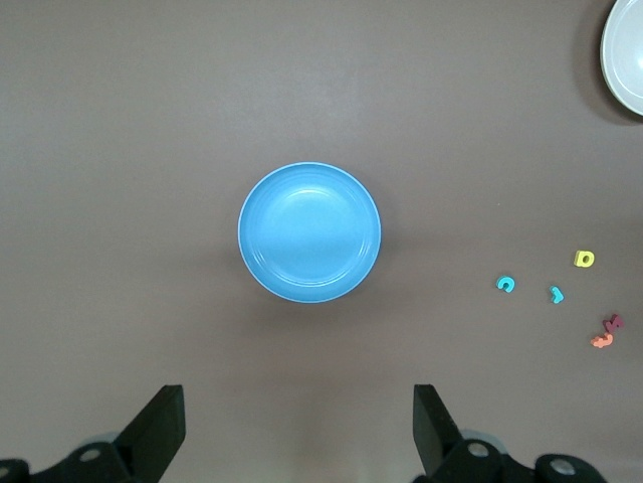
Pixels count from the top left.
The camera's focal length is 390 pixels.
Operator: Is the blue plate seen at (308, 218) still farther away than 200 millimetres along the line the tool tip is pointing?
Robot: Yes.
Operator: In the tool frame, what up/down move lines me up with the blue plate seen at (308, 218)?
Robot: Up: 66 millimetres.
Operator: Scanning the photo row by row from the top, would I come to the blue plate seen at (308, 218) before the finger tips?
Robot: Yes.
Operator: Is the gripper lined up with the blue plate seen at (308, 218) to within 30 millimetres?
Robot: No.
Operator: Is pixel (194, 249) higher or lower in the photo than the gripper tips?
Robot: Higher.
